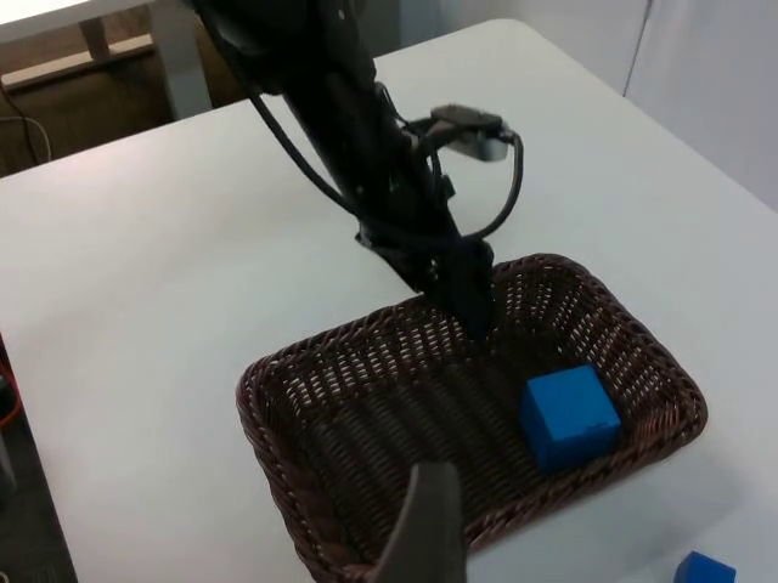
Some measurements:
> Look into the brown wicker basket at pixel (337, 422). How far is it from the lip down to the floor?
0.063 m
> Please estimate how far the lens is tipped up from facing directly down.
42°
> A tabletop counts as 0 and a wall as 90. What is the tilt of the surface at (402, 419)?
1°
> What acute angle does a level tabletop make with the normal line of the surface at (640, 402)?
16°
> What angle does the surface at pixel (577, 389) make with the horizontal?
1°
